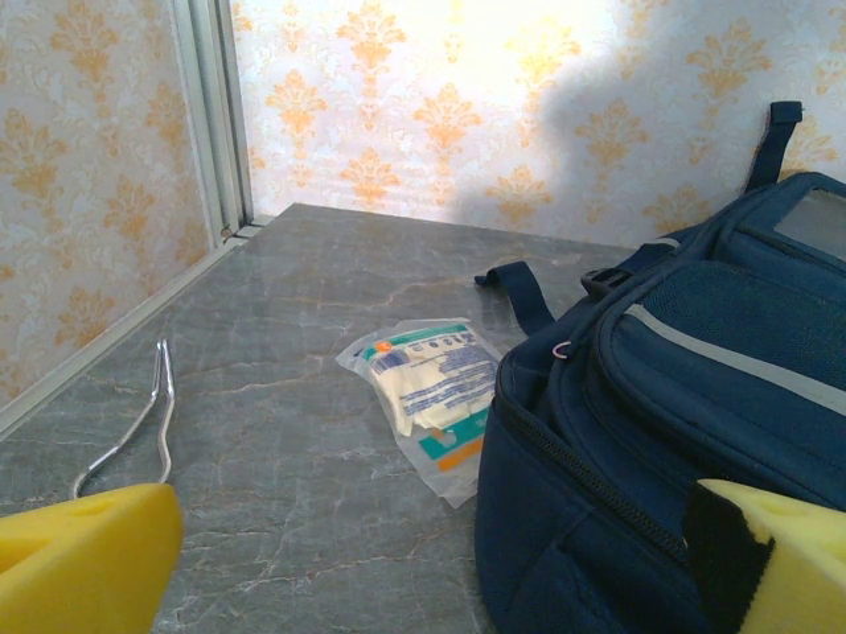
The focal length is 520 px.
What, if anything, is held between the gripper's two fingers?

Nothing

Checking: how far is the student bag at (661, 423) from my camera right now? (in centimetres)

Around 17.8 cm

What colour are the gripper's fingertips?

The gripper's fingertips are yellow.

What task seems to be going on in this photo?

Possibly packing or unpacking a bag

